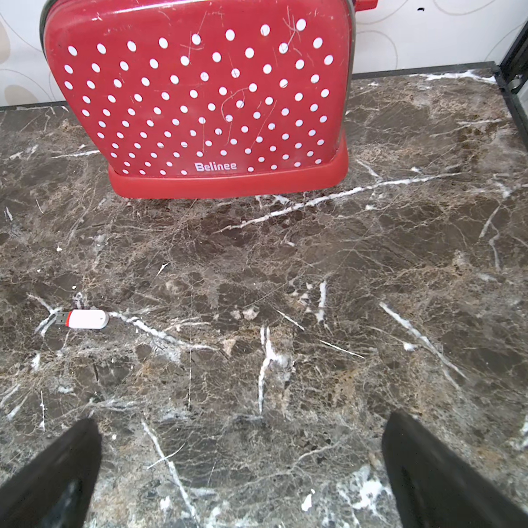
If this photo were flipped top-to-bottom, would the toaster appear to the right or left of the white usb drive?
Right.
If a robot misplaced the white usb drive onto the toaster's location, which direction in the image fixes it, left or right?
Left.
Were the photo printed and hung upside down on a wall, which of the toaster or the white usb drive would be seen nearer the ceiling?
The white usb drive.
